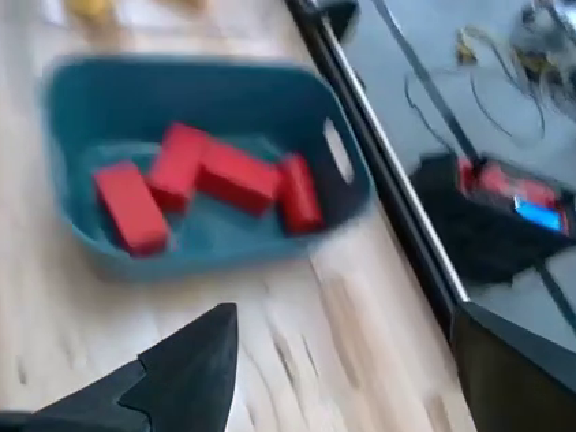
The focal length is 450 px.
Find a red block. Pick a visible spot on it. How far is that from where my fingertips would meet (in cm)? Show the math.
Where the fingertips would meet: pixel (342, 326), depth ~ 10.9 cm
Red block: pixel (122, 189), depth ~ 30.1 cm
Forward = object depth - fingertip depth = 30.1 - 10.9 = 19.2 cm
Right of the fingertips ~ -13.1 cm
Down from the fingertips ~ -6.0 cm
Distance = sqrt(forward**2 + right**2 + down**2) = sqrt(19.2**2 + (-13.1)**2 + (-6.0)**2) = 24.0 cm
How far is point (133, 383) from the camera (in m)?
0.067
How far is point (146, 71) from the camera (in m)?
0.308
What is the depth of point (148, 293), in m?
0.309
